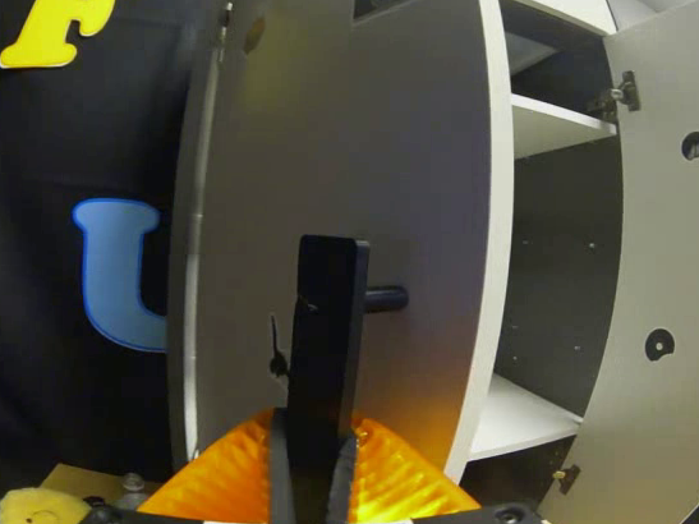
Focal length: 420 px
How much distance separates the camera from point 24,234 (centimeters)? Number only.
58.3

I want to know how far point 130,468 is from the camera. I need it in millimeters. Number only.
697

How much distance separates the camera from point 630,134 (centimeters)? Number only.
41.0

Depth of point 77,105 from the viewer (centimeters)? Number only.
59.0

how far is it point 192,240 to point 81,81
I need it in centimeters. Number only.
59.9

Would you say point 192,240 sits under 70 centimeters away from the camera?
yes

